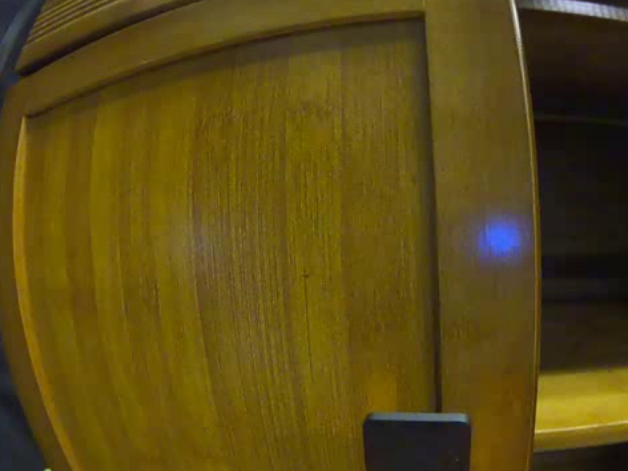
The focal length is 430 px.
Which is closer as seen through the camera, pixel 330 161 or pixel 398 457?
pixel 398 457

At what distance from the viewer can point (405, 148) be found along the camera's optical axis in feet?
0.496

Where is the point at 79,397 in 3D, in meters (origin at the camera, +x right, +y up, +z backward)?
(-0.136, -0.091, -0.195)

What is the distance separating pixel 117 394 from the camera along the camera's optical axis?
186mm

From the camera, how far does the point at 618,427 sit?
127 millimetres

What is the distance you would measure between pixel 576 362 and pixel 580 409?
7.5 centimetres

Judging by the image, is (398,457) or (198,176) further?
(198,176)

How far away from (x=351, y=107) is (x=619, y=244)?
44.8cm

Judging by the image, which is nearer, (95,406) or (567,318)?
(95,406)

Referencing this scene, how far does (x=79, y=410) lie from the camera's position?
0.641 ft

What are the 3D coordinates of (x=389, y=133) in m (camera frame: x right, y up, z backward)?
(0.026, 0.043, -0.153)

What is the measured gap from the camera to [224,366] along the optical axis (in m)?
0.170

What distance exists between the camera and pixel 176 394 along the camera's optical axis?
0.177m

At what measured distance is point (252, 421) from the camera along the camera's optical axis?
0.168 meters

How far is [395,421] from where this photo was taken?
103 mm

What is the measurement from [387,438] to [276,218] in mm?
98

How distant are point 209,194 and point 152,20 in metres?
0.114

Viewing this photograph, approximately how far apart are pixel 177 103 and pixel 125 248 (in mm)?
75

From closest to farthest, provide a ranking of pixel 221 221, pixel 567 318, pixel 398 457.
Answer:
pixel 398 457 → pixel 221 221 → pixel 567 318

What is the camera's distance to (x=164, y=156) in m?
0.176

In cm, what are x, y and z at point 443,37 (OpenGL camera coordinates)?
(4.4, 8.9, -14.4)

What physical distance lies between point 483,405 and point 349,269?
0.078 m

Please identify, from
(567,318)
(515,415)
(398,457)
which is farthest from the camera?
(567,318)
